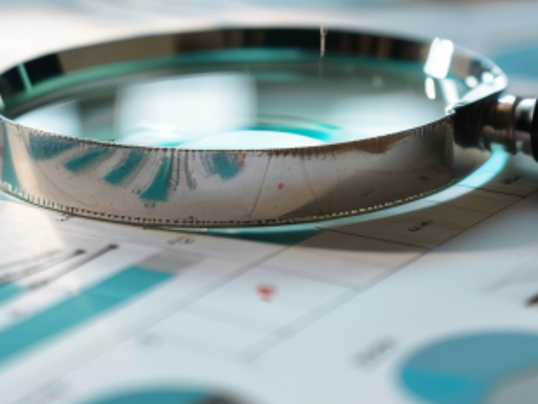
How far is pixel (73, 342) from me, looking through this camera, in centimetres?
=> around 21.3 cm
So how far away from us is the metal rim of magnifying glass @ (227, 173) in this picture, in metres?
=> around 0.240 m
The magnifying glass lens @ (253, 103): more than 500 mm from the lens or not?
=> no
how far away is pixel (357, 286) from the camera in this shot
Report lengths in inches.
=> around 9.0 in
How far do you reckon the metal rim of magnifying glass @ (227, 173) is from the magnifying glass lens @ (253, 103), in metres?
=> around 0.040 m
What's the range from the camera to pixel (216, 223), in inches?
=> around 9.6 in
